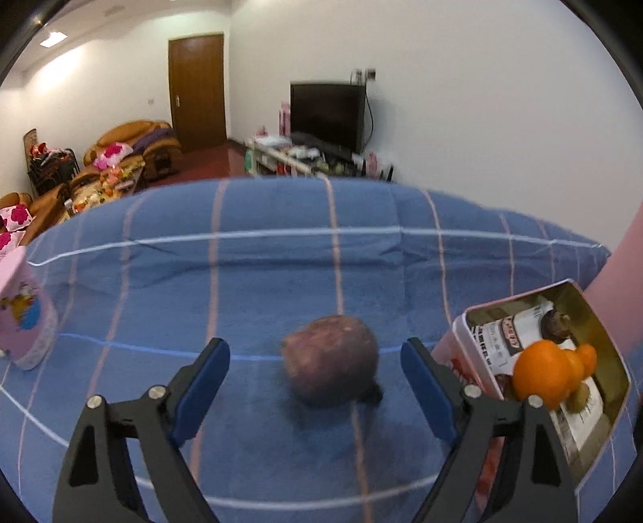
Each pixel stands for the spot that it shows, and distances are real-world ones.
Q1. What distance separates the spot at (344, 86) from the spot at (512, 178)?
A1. Straight line: 40.5 in.

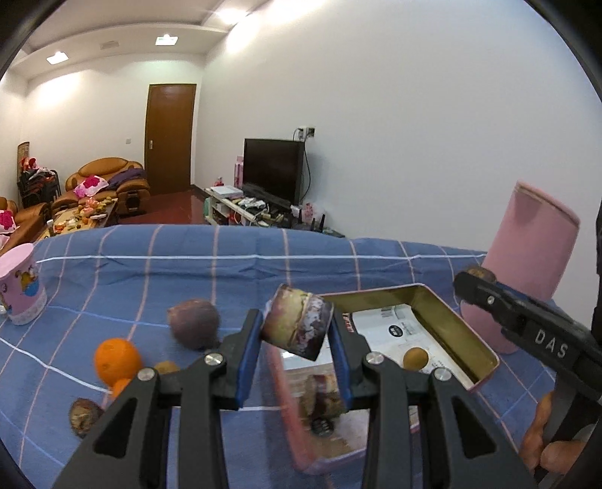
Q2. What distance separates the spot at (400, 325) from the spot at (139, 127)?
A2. Straight line: 173.5 in.

